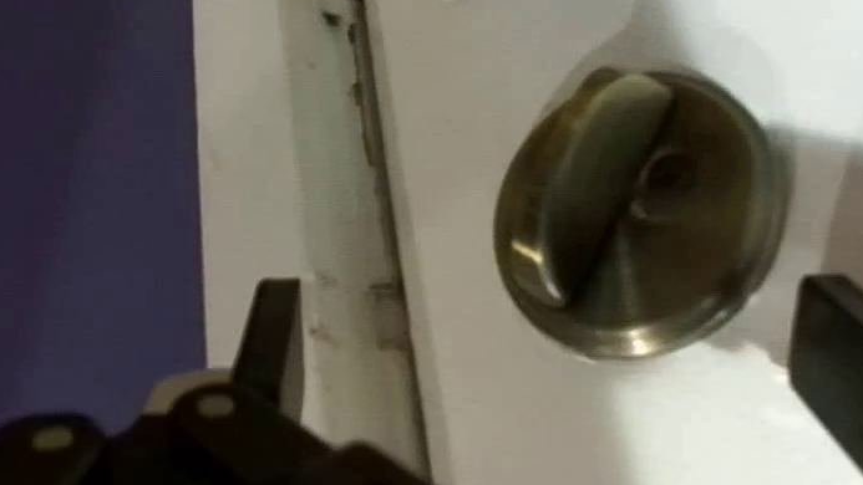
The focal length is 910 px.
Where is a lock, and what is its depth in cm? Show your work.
Location: (640, 209)
Edges: (529, 320), (748, 113)
Size in pixels = √((748 - 529)² + (320 - 113)²) = 301 px
Actual size ≈ 6.2 cm
Depth = focal length · actual size / size in pixels = 910 · 6.2 / 301 = 18.7 cm
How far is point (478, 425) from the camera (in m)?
0.207
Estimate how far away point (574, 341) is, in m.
0.193
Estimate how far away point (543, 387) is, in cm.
20.1
